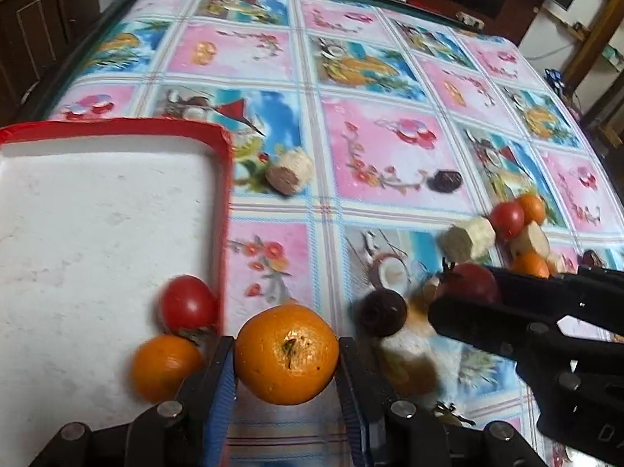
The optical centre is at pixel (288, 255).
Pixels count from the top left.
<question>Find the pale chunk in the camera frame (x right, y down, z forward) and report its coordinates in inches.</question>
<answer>(0.1, -2.2, 8.1)</answer>
